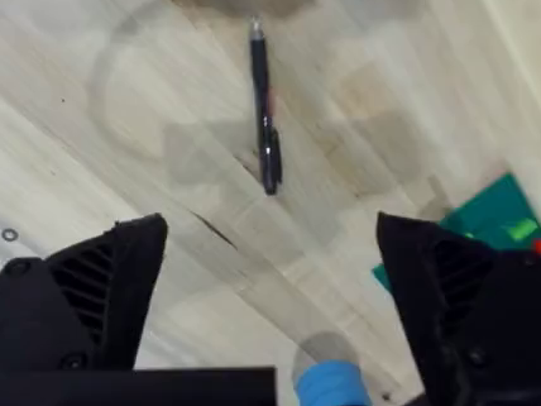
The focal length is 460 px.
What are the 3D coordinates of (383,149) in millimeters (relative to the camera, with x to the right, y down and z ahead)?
(97, -46, 398)

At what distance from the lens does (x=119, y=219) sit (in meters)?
0.38

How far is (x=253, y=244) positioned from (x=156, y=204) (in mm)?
94

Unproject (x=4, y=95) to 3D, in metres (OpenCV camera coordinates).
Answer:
(-0.189, -0.076, 0.326)

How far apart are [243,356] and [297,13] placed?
332mm

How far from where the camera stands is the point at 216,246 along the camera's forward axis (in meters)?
0.41

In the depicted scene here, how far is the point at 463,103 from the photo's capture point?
0.39 metres

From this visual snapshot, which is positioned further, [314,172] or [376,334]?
[376,334]

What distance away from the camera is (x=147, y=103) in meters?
0.35

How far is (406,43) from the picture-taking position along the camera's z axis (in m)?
0.36

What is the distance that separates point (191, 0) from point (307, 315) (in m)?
0.31

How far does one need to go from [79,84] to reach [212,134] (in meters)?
0.10

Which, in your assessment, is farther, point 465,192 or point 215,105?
point 465,192

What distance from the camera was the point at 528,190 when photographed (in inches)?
17.51

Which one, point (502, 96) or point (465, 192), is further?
point (465, 192)

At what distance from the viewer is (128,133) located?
353mm

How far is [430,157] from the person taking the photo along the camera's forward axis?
1.343 ft
